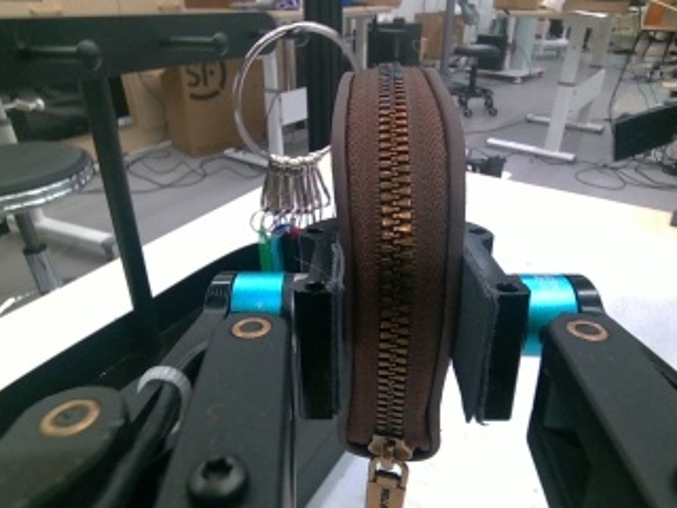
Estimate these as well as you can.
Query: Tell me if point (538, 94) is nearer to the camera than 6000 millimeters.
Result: Yes.
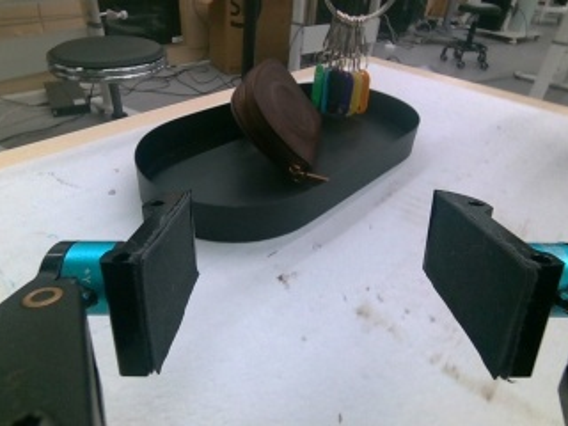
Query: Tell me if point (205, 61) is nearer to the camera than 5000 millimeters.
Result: Yes.
